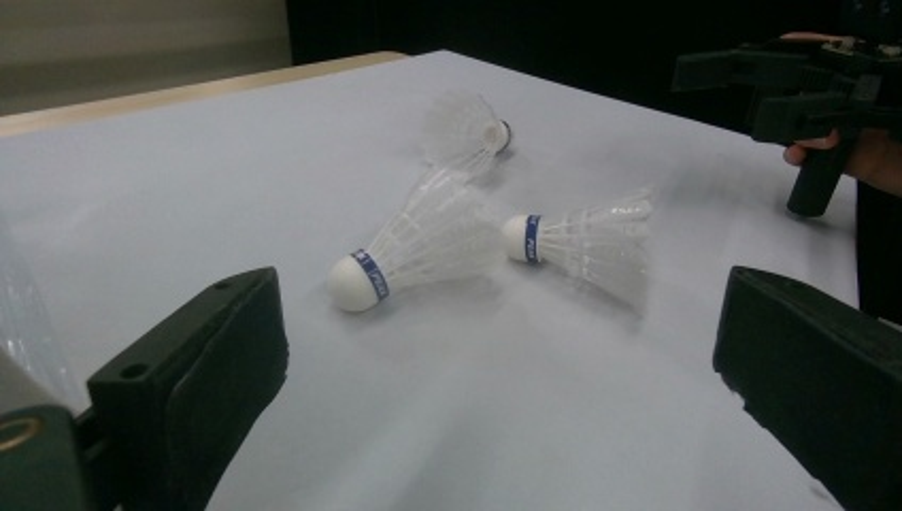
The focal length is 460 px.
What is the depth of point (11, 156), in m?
0.296
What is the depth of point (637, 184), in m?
0.366
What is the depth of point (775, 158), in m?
0.438
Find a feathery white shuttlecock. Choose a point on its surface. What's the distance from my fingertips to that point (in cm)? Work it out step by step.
Where the fingertips would meet: pixel (491, 286), depth: about 11.4 cm
Feathery white shuttlecock: pixel (437, 243), depth: about 21.0 cm
Forward = object depth - fingertip depth = 21.0 - 11.4 = 9.6 cm
Right of the fingertips: about -1.6 cm
Down from the fingertips: about -1.3 cm
Distance = sqrt(forward^2 + right^2 + down^2) = sqrt(9.6^2 + (-1.6)^2 + (-1.3)^2) = 9.8 cm
